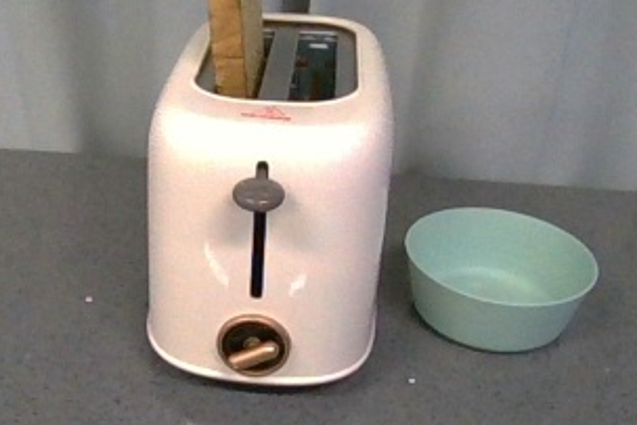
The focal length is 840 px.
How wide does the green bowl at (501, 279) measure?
~115 millimeters

